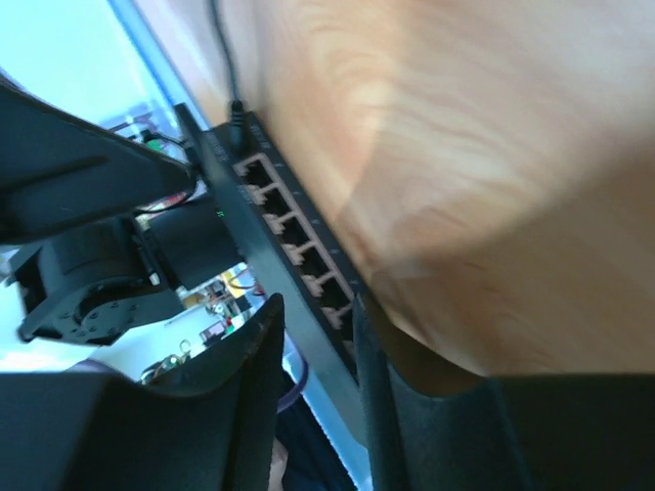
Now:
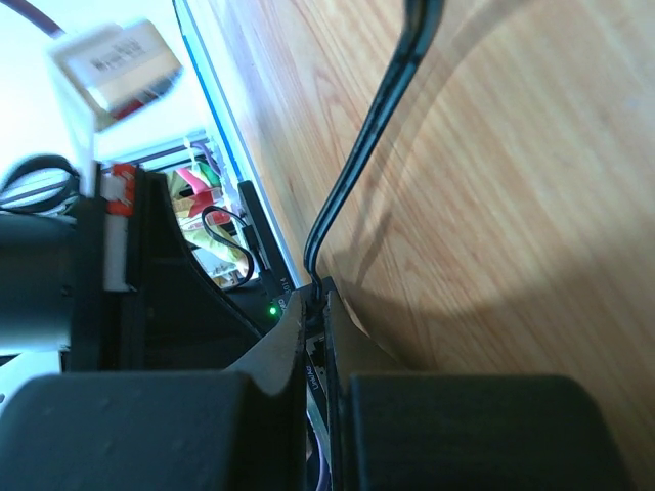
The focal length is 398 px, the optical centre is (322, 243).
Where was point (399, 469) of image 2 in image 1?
on the gripper
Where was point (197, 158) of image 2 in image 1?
[142, 134]
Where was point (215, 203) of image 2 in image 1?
hidden
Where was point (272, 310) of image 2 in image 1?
[221, 215]
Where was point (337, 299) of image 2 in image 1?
on the gripper
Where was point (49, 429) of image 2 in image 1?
on the gripper
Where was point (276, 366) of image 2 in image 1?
on the gripper
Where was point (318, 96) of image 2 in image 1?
out of view
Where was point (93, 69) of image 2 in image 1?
out of view
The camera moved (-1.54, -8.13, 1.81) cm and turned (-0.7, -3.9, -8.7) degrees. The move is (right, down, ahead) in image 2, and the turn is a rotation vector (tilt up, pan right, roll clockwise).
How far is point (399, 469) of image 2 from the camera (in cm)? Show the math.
Match in image 1: it moves with the camera, so can't triangulate
Depth ≈ 2.9 cm
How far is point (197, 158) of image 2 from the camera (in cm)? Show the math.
Match in image 1: (142, 134)
Lens distortion: small
Without the rotation = (142, 134) rotated by (0.7, 3.9, 8.7) degrees = (191, 108)
Shift in y = 108 - 158 = -50 px
Pixels from centre = 108 - 243 = -135 px
Depth = (focal length · move down - pixels from centre · move ahead) / shift = (398 · (-8.13) - (-135) · 1.81) / (-50) = (-3235.74 - (-244.35)) / (-50) = -2991.39 / (-50) = 59.8 cm
